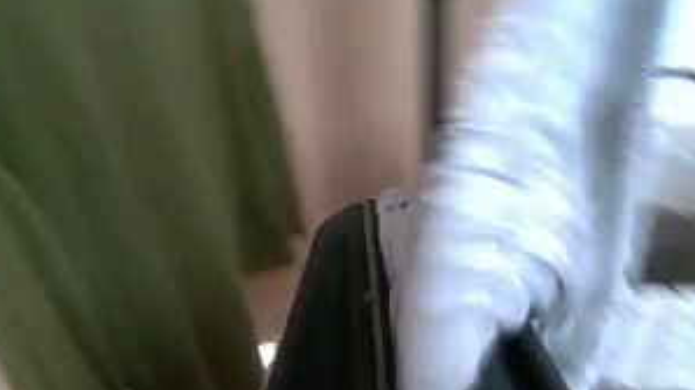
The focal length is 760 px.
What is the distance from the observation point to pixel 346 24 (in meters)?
0.935

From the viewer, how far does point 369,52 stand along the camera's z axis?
97.7 centimetres

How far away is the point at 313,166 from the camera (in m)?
1.025

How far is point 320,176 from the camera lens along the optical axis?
103.7cm

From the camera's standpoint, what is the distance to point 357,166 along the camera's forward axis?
107.4cm

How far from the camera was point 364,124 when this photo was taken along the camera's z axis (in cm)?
104.0
